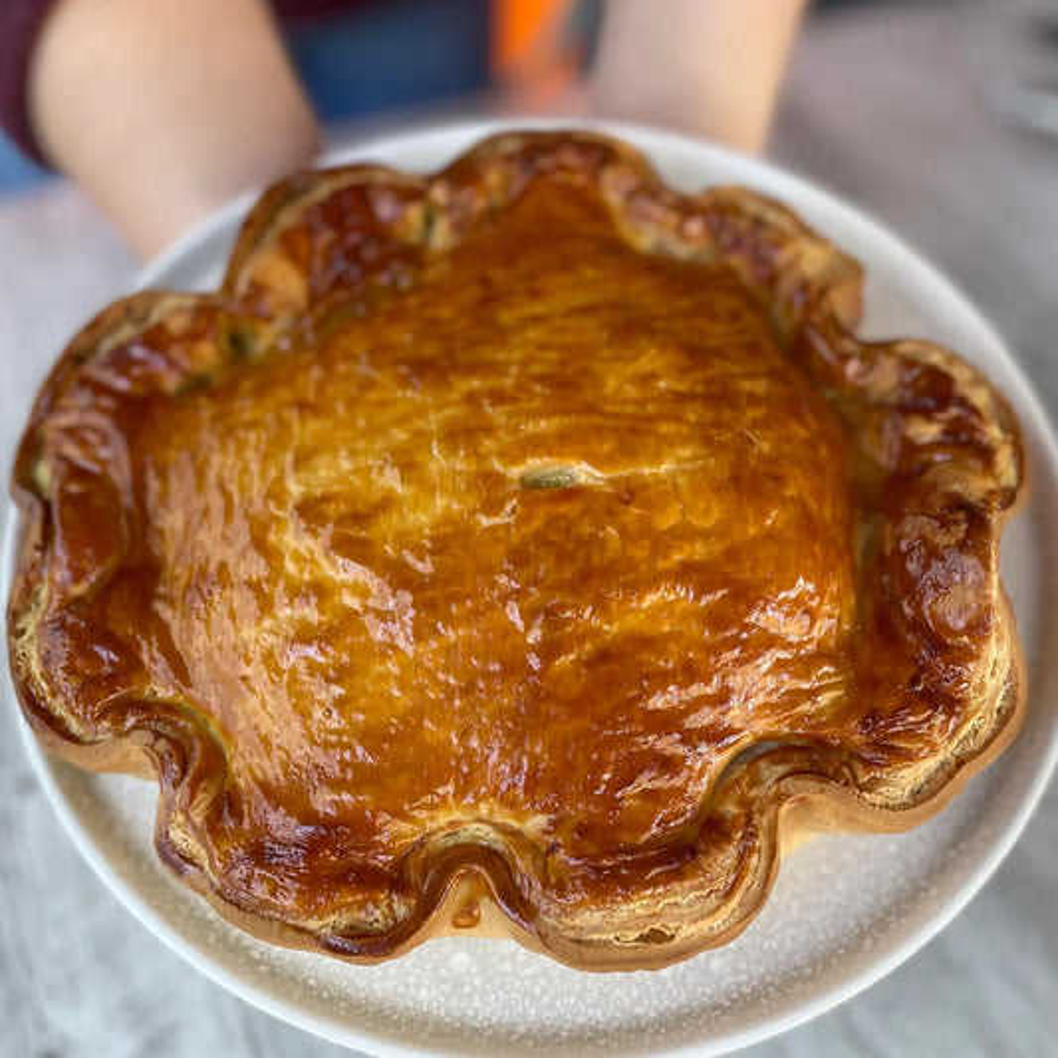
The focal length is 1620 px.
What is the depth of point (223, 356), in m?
0.449
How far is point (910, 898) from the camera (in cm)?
41.3
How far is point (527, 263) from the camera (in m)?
0.445
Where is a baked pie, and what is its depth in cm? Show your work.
Position in the image: (511, 562)
Opposite edges: (18, 562), (995, 554)
Size in pixels = √((995 − 18)² + (562 − 554)²) = 977 px
Actual size ≈ 24.5 cm
Depth = focal length × actual size ÷ size in pixels = 1620 × 24.5 ÷ 977 = 40.6 cm
